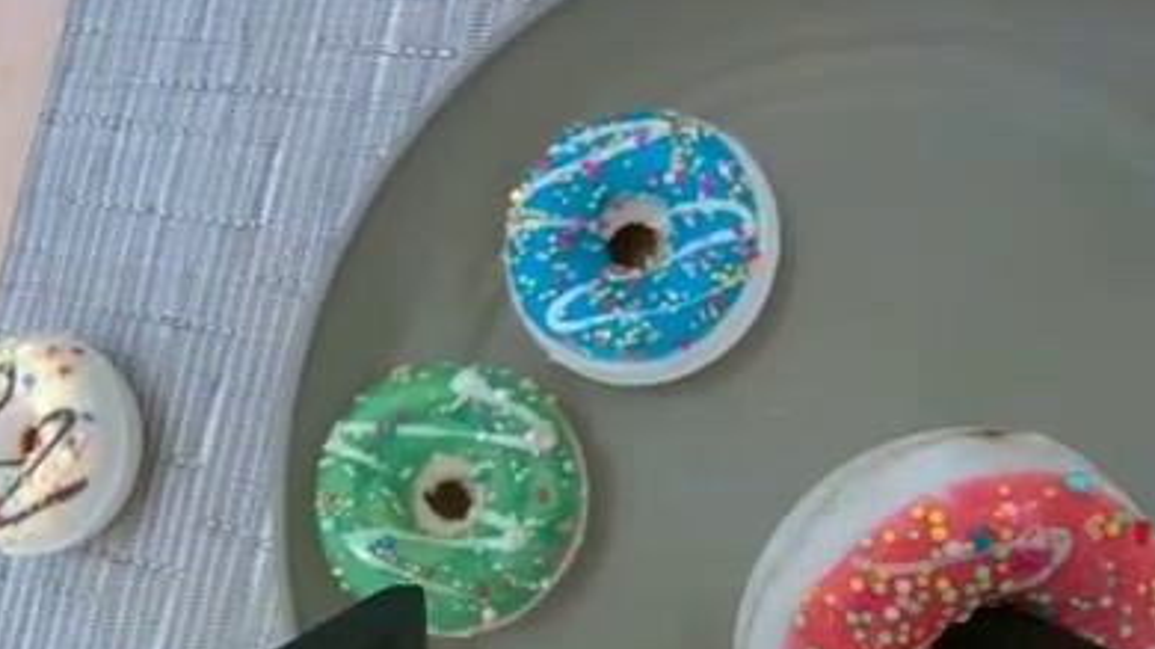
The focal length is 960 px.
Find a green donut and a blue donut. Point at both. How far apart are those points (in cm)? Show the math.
Green donut: pixel (451, 469), depth: about 17.2 cm
Blue donut: pixel (641, 217), depth: about 17.2 cm
Offset across the image: about 5.7 cm
Depth offset = 17.2 - 17.2 = 0.0 cm
Straight-line distance = sqrt(offset across the image^2 + depth offset^2) = sqrt(5.7^2 + 0.0^2) = 5.7 cm
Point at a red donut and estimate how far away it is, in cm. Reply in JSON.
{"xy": [963, 520], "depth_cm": 9.0}
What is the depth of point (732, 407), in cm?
17.4
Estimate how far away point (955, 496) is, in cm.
9.1
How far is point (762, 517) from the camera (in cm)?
17.1
